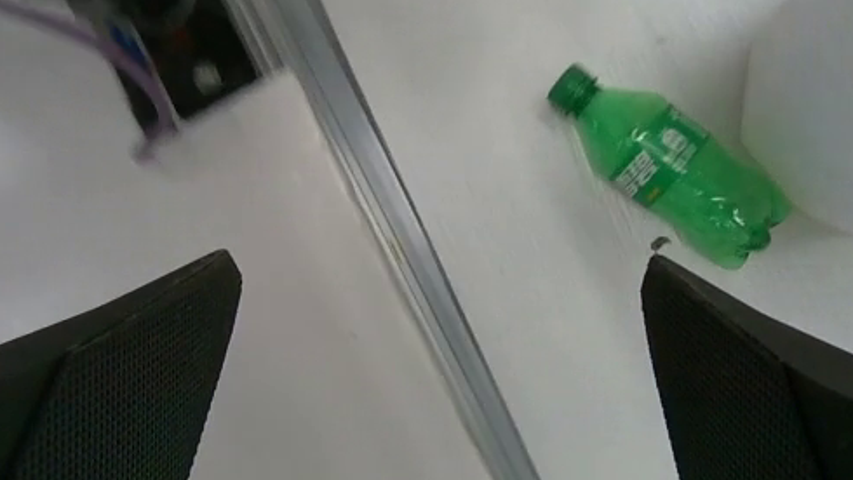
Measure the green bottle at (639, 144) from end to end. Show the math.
Real size ≈ 16.0 cm
Endpoints: (557, 81), (768, 242)
Apparent size = sqrt((768 - 557)^2 + (242 - 81)^2) = 265 px
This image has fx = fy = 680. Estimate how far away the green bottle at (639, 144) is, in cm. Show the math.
Distance = focal length * real size / apparent size = 680 * 16.0 / 265 = 41.1 cm
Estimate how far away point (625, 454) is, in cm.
46.2
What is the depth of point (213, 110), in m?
0.503
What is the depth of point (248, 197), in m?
0.500
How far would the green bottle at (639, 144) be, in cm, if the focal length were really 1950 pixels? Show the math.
Distance = focal length * real size / apparent size = 1950 * 16.0 / 265 = 117.7 cm
